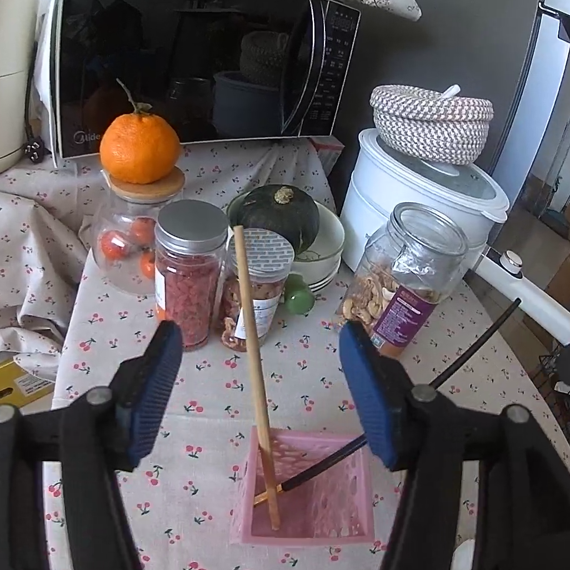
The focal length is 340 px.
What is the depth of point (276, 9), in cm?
39.0
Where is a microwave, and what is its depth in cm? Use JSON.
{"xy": [197, 60], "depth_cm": 38.7}
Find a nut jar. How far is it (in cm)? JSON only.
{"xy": [408, 283], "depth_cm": 30.1}
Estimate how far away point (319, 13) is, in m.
0.421
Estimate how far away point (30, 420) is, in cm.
6.4
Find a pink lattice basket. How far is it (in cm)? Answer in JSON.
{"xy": [303, 494], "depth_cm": 22.7}
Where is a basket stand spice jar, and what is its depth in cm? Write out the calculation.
Location: (189, 277)
Edge pixels: (155, 269), (219, 279)
Size in pixels = sqrt((219 - 155)^2 + (279 - 269)^2) = 65 px
Real size: about 5.4 cm
Depth = focal length * real size / size in pixels = 340 * 5.4 / 65 = 28.2 cm
